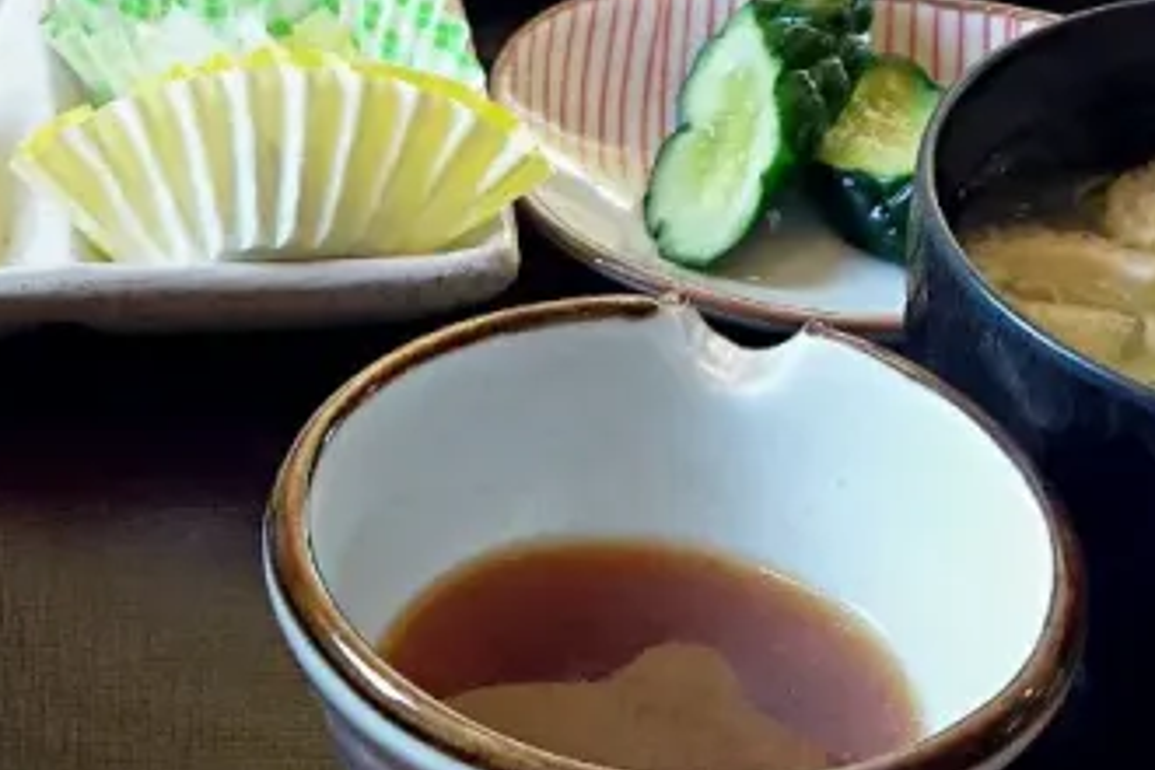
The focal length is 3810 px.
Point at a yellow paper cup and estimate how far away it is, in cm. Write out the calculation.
Pixel: (281, 162)
Opposite edges: (22, 169), (540, 162)
Apparent size = sqrt((540 - 22)^2 + (169 - 162)^2) = 518 px
Real size ≈ 7.2 cm
Distance from the camera = focal length * real size / apparent size = 3810 * 7.2 / 518 = 53.0 cm
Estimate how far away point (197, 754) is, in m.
0.47
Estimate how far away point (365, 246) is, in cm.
53.5
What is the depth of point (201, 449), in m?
0.52
